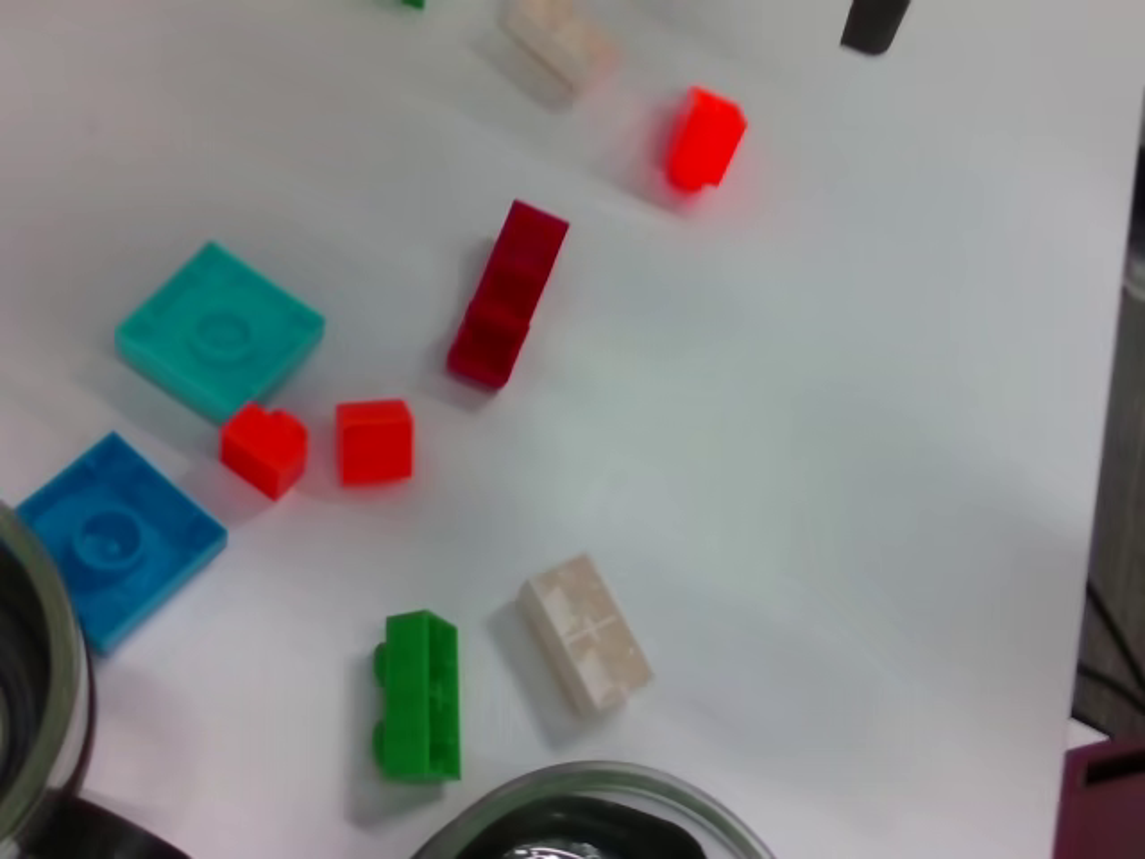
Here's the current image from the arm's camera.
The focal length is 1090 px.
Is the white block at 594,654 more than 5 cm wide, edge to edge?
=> no
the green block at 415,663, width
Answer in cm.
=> About 1.5 cm across.
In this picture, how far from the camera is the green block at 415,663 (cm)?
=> Roughly 22.3 cm.
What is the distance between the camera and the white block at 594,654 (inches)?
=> The white block at 594,654 sits about 9.2 in away.
